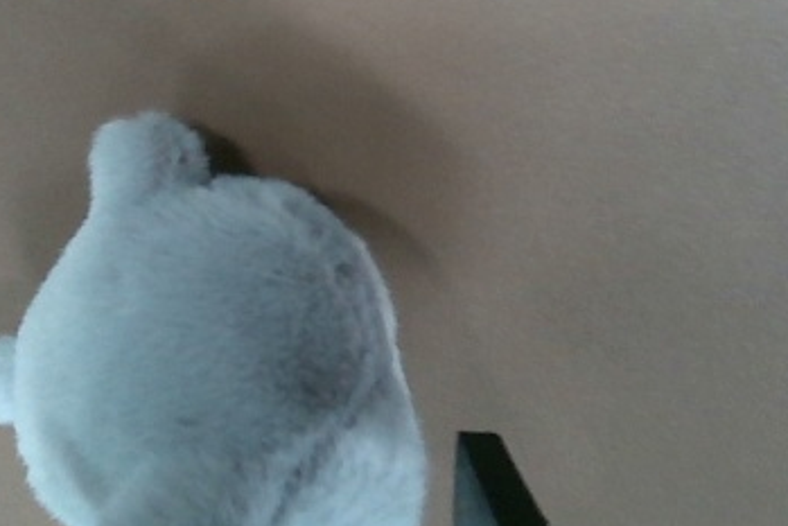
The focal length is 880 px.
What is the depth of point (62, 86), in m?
0.197
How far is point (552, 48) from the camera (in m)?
0.170
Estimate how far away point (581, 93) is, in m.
0.172
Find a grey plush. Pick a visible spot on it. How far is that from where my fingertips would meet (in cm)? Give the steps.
Where the fingertips would meet: at (214, 487), depth ~ 16.4 cm
Grey plush: at (217, 373), depth ~ 14.2 cm
Ahead = object depth - fingertip depth = 14.2 - 16.4 = -2.2 cm
Right of the fingertips ~ 0.2 cm
Down from the fingertips ~ -2.7 cm
Distance = sqrt(ahead**2 + right**2 + down**2) = sqrt((-2.2)**2 + 0.2**2 + (-2.7)**2) = 3.5 cm
